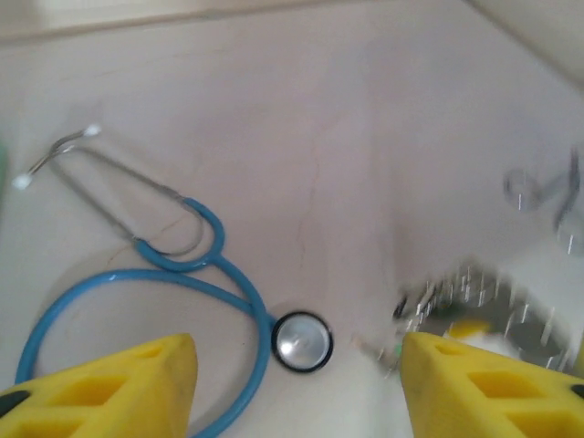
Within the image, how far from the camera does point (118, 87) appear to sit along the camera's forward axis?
0.387 metres

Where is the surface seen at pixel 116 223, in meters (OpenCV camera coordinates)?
(-0.148, 0.004, 0.300)

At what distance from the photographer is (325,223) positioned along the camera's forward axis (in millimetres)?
339

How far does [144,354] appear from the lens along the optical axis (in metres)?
0.080

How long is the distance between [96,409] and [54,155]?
33.2cm

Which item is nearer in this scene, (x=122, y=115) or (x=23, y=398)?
(x=23, y=398)

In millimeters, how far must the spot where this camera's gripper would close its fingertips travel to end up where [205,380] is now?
184

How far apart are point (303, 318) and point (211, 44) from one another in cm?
37.1

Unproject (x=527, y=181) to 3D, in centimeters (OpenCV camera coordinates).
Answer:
(28.0, -4.5, 42.4)

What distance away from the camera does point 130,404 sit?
62 millimetres

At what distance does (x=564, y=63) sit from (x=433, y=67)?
0.292 m

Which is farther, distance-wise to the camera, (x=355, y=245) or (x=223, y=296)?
(x=355, y=245)

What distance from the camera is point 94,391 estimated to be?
0.238 feet

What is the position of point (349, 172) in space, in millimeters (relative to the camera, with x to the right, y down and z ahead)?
(61, -48, 380)

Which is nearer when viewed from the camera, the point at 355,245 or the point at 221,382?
the point at 221,382

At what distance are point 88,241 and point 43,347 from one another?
0.083 m

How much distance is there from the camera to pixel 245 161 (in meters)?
0.362

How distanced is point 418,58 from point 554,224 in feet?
0.975

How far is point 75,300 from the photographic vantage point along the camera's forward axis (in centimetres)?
26.1

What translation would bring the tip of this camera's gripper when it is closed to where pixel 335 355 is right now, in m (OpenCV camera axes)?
(0.031, 0.070, 0.180)

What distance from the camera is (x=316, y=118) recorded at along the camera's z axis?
417 mm

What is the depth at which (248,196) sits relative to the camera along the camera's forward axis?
34.0 cm

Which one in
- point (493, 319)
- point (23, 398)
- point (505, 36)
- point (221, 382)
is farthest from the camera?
point (505, 36)

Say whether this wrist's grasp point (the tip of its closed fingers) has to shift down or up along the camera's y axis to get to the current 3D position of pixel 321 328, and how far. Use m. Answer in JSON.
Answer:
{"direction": "down", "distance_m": 0.045}

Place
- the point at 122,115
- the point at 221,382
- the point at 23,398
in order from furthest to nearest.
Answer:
the point at 122,115, the point at 221,382, the point at 23,398

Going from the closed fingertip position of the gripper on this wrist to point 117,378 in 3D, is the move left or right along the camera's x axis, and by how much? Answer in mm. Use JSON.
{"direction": "left", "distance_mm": 37}
